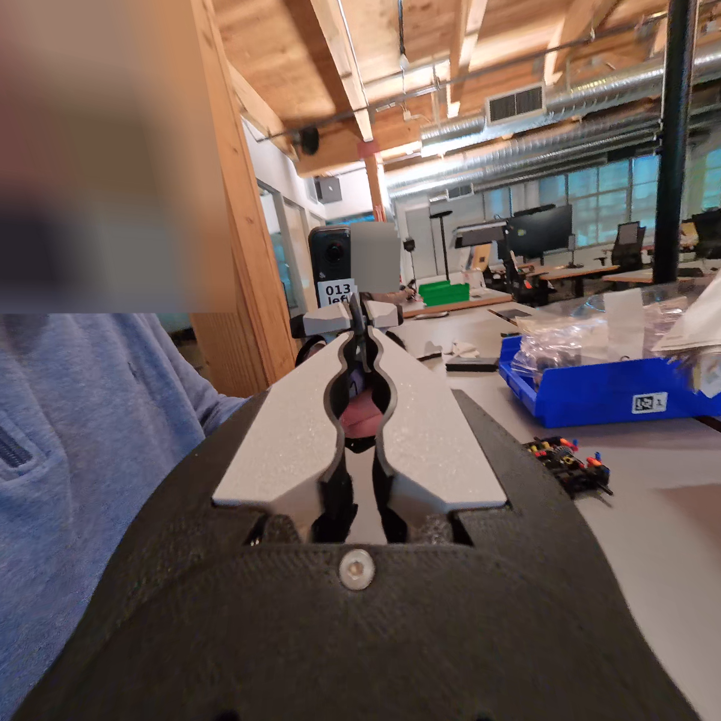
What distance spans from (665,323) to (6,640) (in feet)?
2.20

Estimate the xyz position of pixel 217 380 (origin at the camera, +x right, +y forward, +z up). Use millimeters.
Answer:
(-346, 731, -49)

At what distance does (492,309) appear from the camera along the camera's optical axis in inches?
64.42

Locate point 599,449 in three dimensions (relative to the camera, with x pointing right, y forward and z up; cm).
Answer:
(32.0, 40.6, -11.9)

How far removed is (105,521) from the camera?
226 millimetres

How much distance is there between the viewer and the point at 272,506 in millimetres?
63

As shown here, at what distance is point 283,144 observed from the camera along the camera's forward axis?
4427mm

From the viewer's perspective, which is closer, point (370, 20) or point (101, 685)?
point (101, 685)

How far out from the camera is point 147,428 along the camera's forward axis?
279 mm

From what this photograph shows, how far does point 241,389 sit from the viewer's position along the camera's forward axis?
727 mm

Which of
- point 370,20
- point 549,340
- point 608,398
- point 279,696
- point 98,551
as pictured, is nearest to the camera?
point 279,696

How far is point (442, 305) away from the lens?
6.093 feet

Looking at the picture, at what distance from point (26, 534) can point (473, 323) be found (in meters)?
1.41

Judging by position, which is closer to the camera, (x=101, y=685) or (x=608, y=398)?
(x=101, y=685)

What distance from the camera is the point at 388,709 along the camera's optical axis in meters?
0.04

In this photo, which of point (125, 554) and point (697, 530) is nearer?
point (125, 554)

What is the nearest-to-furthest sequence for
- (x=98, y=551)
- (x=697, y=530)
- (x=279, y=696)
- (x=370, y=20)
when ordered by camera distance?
(x=279, y=696) < (x=98, y=551) < (x=697, y=530) < (x=370, y=20)

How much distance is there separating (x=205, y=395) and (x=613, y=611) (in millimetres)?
436

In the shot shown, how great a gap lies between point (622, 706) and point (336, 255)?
0.29 m

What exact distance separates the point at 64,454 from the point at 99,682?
9.44 inches

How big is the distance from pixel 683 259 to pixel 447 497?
6871mm

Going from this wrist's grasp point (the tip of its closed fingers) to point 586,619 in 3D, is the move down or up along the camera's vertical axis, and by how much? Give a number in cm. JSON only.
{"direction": "down", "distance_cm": 5.5}

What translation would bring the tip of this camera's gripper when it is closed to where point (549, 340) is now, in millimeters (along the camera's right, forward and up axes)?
(341, 394, 22)

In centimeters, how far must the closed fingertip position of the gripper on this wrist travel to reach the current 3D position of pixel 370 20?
437.0

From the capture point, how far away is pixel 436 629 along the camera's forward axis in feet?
0.14

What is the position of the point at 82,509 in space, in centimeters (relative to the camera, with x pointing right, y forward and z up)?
(-19.8, 21.5, -10.6)

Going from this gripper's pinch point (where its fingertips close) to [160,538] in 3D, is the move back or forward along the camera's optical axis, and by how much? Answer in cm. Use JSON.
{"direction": "back", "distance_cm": 9.6}
